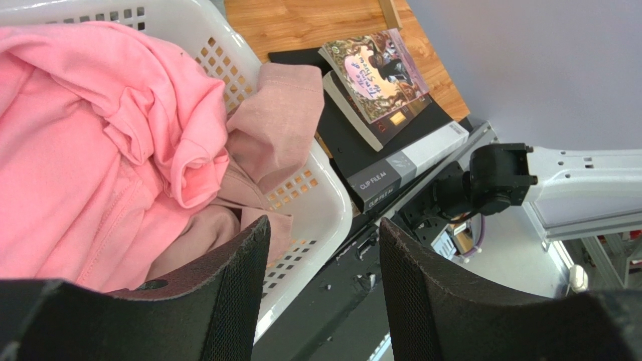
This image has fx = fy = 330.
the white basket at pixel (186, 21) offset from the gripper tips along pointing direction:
200 mm
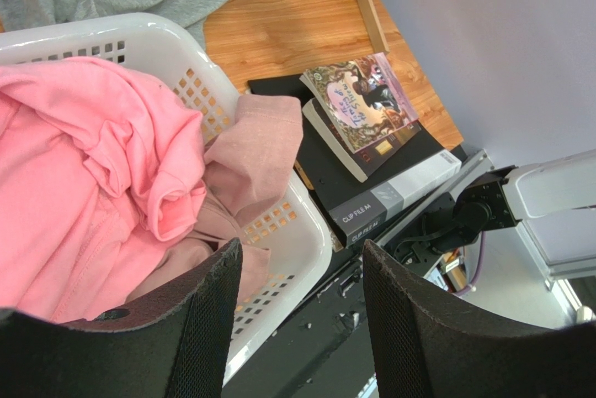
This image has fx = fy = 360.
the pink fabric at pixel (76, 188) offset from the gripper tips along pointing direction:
79 mm
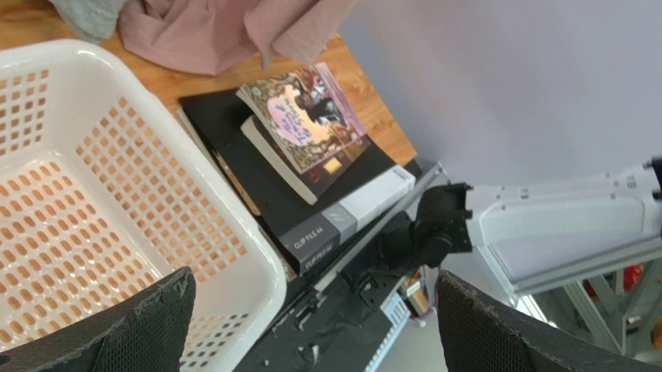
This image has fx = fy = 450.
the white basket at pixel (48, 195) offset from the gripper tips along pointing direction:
176 mm
